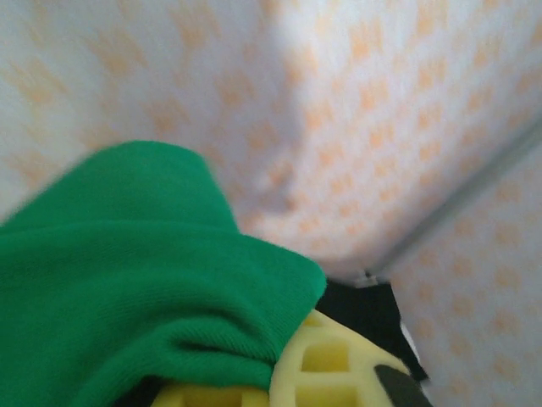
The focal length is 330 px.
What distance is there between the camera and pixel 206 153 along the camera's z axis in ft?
1.648

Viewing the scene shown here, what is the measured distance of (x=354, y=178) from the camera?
655 mm

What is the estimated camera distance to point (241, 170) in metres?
0.550

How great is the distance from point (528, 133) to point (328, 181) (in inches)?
17.56

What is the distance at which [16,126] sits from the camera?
0.389 meters

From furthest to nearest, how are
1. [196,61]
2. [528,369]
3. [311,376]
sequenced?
[528,369] → [196,61] → [311,376]

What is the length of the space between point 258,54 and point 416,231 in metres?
0.677

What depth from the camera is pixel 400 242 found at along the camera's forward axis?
0.918 metres

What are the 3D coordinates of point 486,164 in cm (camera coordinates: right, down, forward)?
(50.2, -9.2, 75.4)

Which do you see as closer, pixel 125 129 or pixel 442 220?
pixel 125 129

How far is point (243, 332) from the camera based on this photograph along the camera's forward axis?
0.069m

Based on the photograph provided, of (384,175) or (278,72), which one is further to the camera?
(384,175)

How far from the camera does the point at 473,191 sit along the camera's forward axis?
77.0 cm

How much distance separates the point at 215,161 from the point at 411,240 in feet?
2.050

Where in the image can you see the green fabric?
(127, 280)

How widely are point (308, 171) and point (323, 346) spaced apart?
1.780 ft

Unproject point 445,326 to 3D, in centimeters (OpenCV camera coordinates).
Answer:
(43.9, 29.8, 81.0)

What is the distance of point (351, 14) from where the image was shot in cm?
40.7
